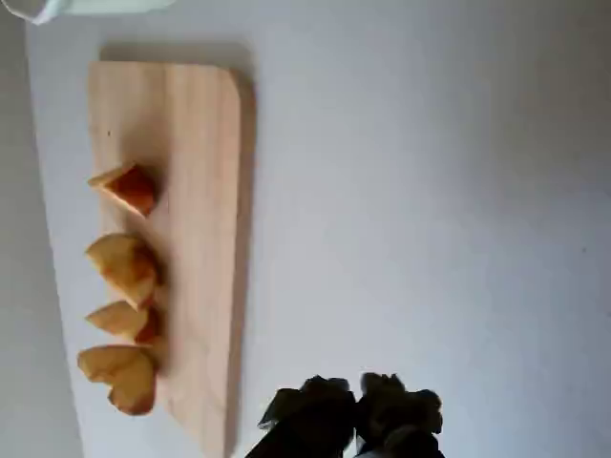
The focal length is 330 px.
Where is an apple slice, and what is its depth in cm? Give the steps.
Location: (126, 185)
Endpoints: (107, 171), (154, 200)
Size in the image = √((154 - 107)² + (200 - 171)²) = 55 px
Physical size ≈ 2.9 cm
Depth = focal length · physical size / size in the image = 330 · 2.9 / 55 = 17.4 cm
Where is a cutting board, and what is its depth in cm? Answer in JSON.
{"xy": [177, 119], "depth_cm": 16.2}
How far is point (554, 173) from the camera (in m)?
0.085
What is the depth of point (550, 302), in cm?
9.3
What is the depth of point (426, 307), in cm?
11.6
